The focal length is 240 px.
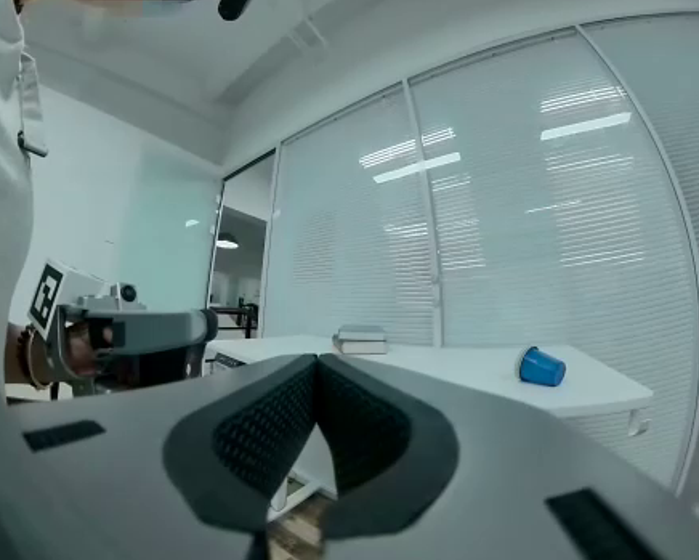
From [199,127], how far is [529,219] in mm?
2864

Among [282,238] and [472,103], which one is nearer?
[472,103]

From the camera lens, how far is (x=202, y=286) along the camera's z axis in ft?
6.689

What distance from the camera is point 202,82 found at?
184.1 cm

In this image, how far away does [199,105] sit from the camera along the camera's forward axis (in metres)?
1.902

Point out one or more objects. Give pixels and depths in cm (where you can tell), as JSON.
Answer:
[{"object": "blue paper cup", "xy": [542, 366]}, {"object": "white desk", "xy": [449, 369], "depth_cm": 65.5}]

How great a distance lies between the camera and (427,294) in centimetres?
105.8

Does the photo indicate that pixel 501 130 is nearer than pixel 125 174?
Yes

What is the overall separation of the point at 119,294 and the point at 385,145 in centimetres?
137.4

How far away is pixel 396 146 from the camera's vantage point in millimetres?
1194

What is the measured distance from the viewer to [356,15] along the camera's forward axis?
1399mm

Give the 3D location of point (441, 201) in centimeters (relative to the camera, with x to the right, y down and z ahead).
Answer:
(42.8, -34.7, 105.3)

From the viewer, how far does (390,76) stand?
121.0 cm

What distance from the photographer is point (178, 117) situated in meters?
1.733

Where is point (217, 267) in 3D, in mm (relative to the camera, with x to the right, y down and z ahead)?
(-1341, -100, 2269)

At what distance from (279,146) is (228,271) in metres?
1.391

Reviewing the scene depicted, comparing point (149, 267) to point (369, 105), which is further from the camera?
point (149, 267)

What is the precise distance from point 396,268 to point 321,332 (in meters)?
0.531
